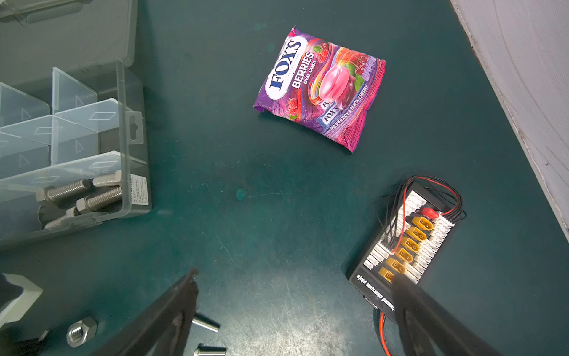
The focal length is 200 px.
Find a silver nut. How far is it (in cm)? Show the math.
Pixel: (81, 331)
Edge pixels: (76, 322), (86, 341)
Size in pixels = √((86 − 76)² + (341 − 322)²) = 21 px
Physical size ≈ 2.4 cm
Distance = focal length × physical size / size in pixels = 200 × 2.4 / 21 = 22.9 cm
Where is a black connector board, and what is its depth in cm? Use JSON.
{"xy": [372, 284], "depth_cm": 22.5}
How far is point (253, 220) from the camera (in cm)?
26.2
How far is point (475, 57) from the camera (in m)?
0.301
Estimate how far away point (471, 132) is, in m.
0.277
